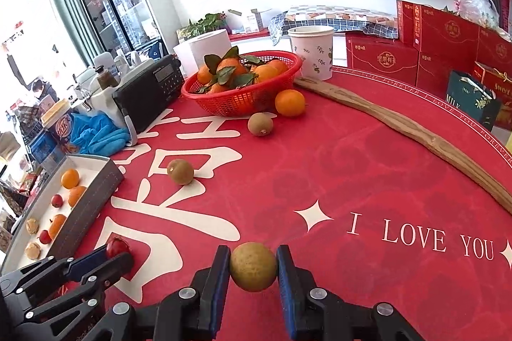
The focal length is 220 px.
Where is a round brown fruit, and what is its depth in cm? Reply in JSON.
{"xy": [253, 266], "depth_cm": 10.3}
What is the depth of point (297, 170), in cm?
19.4
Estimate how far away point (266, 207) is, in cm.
17.7
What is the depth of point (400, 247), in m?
0.13
